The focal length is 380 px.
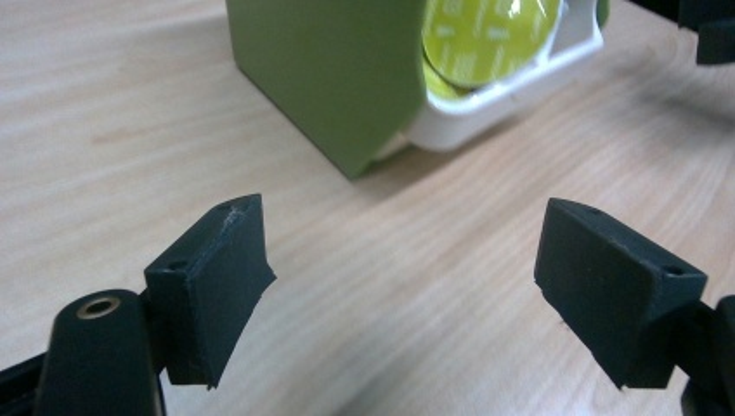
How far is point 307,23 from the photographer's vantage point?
155 mm

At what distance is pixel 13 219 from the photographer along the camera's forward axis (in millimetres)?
150

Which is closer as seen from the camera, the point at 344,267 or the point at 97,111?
the point at 344,267

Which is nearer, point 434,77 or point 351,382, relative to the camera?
point 351,382

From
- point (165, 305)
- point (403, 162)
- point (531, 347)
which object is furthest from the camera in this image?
point (403, 162)

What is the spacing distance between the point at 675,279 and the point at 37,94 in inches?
10.66

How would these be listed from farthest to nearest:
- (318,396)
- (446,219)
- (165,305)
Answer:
(446,219) → (318,396) → (165,305)

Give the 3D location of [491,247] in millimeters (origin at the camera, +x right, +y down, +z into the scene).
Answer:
(58, 18, 176)

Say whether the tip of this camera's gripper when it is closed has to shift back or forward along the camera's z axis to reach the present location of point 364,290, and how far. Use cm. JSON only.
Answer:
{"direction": "forward", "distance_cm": 3.9}

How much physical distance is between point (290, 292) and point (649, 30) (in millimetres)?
441

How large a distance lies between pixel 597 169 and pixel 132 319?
0.799 feet

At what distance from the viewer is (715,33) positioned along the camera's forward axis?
20.7 cm

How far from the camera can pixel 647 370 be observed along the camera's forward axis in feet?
0.223

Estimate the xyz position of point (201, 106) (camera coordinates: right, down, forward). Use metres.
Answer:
(-0.092, -0.056, 0.208)

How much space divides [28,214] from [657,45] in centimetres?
48.5

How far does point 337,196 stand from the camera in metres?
0.181

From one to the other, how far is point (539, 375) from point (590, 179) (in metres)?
0.127

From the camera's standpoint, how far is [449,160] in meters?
0.209

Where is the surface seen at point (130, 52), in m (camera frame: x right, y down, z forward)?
(-0.146, -0.096, 0.230)

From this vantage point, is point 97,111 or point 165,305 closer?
point 165,305

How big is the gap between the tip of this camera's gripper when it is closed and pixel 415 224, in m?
0.065

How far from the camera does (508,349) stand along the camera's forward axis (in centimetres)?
14.6

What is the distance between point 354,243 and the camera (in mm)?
166

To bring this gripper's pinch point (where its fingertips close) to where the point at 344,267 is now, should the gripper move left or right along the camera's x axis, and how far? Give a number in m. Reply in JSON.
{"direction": "left", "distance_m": 0.019}

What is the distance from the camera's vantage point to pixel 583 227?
0.079m

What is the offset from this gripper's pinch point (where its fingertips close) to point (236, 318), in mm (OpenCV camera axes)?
(-39, 17, -30)

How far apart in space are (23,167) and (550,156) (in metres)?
0.269
